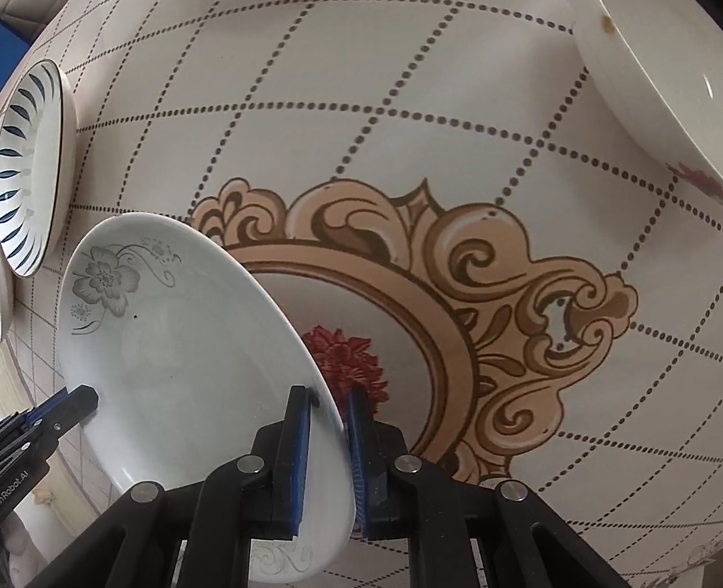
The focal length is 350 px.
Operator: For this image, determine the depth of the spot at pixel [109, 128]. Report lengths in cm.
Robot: 15.1 centimeters
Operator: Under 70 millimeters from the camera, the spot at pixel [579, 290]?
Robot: no
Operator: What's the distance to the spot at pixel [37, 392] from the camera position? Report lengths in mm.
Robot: 273 millimeters
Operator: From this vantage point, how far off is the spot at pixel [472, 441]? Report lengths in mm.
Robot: 139 millimeters
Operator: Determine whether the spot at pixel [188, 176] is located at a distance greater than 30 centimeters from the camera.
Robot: no
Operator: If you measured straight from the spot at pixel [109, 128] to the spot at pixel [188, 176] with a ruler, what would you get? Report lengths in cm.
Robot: 8.2 centimeters
